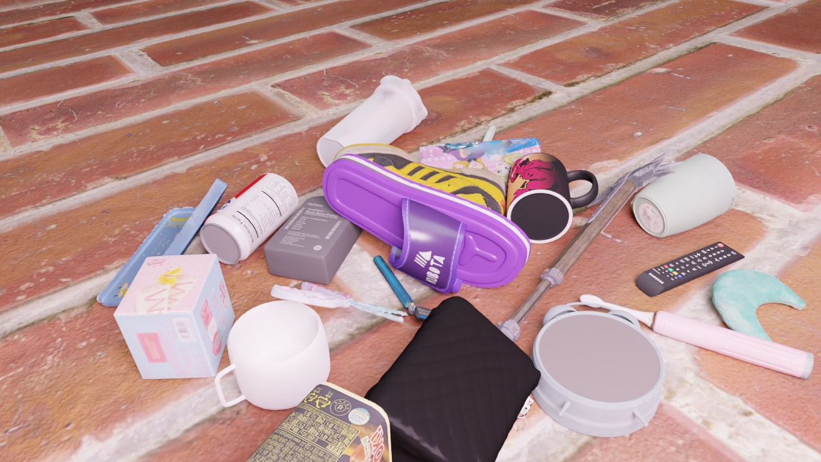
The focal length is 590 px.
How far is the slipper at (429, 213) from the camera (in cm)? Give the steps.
Edges: (321, 184), (522, 268)
True span across the line of sight ≈ 25.2 cm
Span in the image = √((522 - 321)² + (268 - 184)²) = 218 px
Depth = focal length · true span / span in the image = 590 · 25.2 / 218 = 68.2 cm
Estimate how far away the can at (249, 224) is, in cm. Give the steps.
Edges: (210, 253), (287, 179)
True span across the line of sight ≈ 14.2 cm
Span in the image = √((287 - 210)² + (253 - 179)²) = 107 px
Depth = focal length · true span / span in the image = 590 · 14.2 / 107 = 78.3 cm
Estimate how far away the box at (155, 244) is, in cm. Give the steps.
Edges: (219, 179), (114, 306)
True span across the line of sight ≈ 21.5 cm
Span in the image = √((219 - 114)² + (306 - 179)²) = 165 px
Depth = focal length · true span / span in the image = 590 · 21.5 / 165 = 76.9 cm
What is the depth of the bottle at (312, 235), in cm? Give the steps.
Edges: (328, 205), (270, 273)
True span across the line of sight ≈ 11.8 cm
Span in the image = √((328 - 270)² + (273 - 205)²) = 89 px
Depth = focal length · true span / span in the image = 590 · 11.8 / 89 = 78.2 cm
